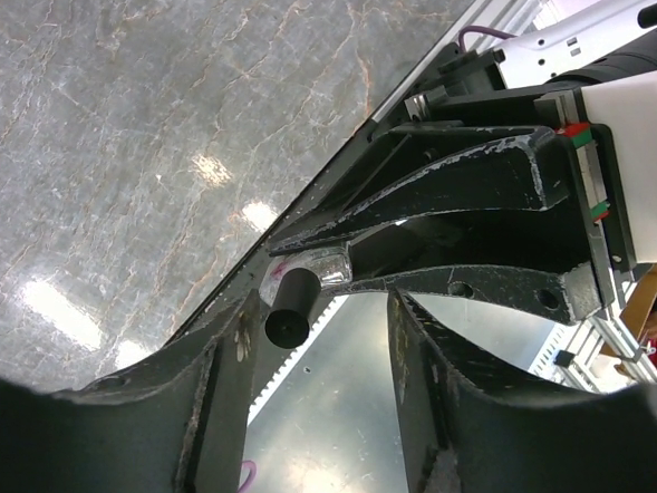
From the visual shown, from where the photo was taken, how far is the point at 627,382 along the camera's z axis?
82.0 centimetres

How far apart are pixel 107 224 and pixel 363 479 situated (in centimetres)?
45.0

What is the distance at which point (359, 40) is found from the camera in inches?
21.56

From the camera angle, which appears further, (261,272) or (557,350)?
(557,350)

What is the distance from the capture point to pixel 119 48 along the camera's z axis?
17.08 inches

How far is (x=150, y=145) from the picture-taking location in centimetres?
45.1

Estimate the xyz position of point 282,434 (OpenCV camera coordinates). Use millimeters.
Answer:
(-55, 228, 530)

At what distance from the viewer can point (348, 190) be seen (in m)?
0.195

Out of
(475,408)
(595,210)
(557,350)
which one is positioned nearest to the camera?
(475,408)

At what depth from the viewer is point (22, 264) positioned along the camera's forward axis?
0.409 m

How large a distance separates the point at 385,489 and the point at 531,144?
59.9cm

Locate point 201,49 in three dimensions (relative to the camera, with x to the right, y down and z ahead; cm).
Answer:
(-13.8, -21.3, 46.8)

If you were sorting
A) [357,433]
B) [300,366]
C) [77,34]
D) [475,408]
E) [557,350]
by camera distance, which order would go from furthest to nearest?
[557,350] → [357,433] → [300,366] → [77,34] → [475,408]

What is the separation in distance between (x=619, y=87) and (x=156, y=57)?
17.61 inches

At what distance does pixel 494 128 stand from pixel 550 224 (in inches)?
1.43

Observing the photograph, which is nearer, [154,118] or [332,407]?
[154,118]

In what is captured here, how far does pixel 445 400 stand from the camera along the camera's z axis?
7.5 cm

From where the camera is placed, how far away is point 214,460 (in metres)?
0.089

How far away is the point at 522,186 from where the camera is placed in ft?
0.413

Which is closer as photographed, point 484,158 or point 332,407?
point 484,158

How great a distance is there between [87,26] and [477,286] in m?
0.453

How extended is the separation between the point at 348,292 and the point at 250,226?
0.330 m

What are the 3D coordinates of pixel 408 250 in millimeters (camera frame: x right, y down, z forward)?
(34, 2, 187)
